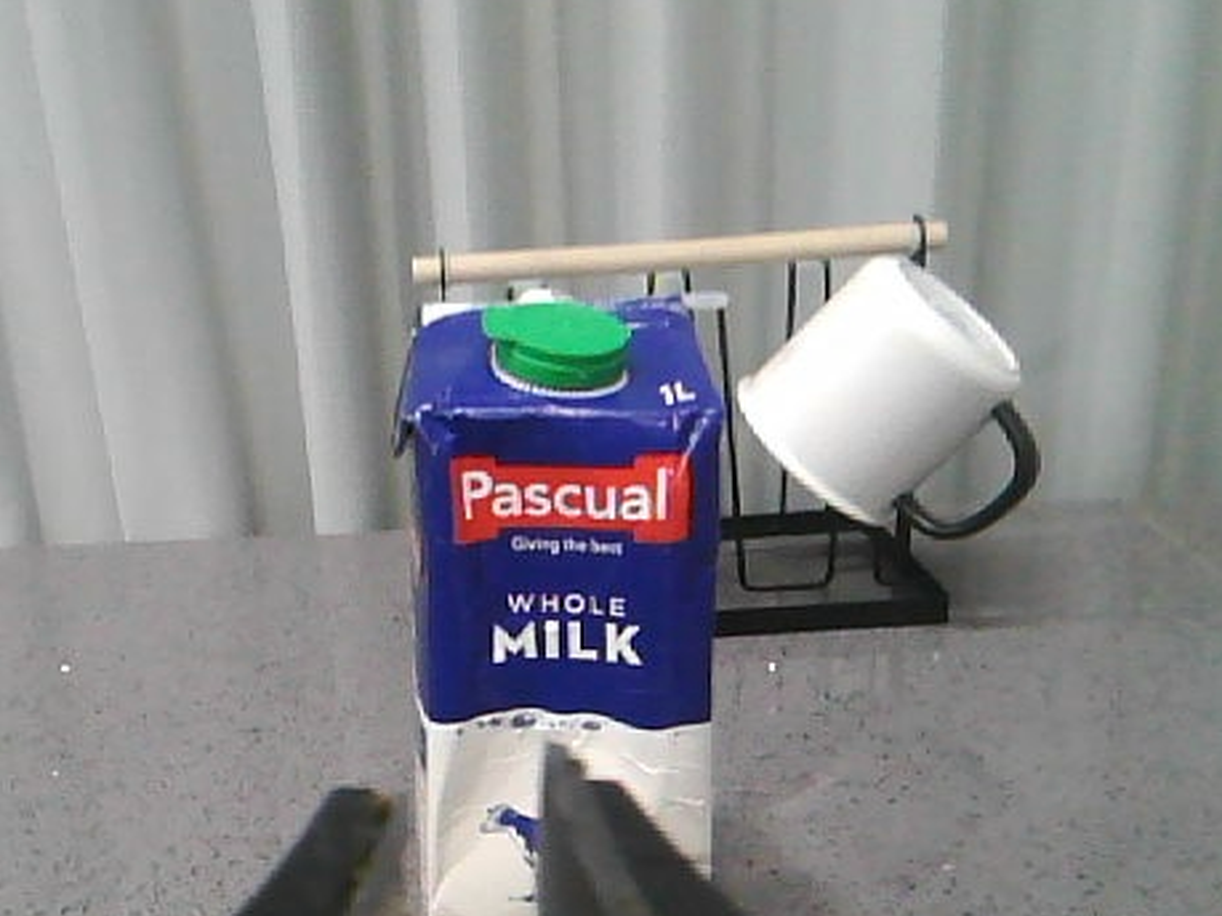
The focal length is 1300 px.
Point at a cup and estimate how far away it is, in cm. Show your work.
Pixel: (895, 371)
Edges: (820, 497), (995, 333)
Apparent size = sqrt((995 - 820)^2 + (497 - 333)^2) = 240 px
Physical size: about 10.1 cm
Depth = focal length * physical size / apparent size = 1300 * 10.1 / 240 = 54.7 cm
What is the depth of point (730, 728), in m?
0.536
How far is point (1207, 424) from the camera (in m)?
0.757
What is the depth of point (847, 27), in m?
0.670
